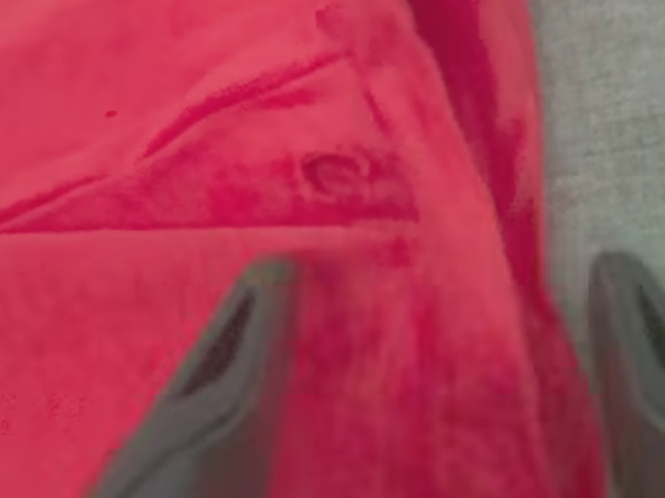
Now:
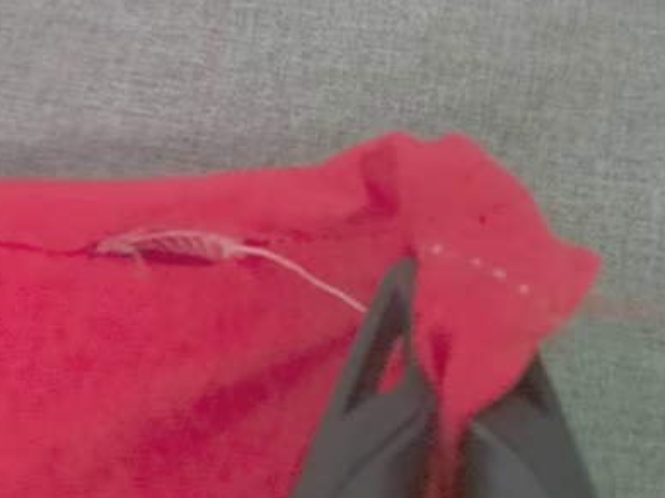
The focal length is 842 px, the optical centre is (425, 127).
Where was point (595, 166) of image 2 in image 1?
out of view
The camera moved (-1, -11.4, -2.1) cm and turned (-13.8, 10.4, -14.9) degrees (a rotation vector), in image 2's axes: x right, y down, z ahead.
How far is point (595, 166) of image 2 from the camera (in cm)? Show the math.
In image 1: out of view, so can't triangulate
Depth by eye: about 17.4 cm
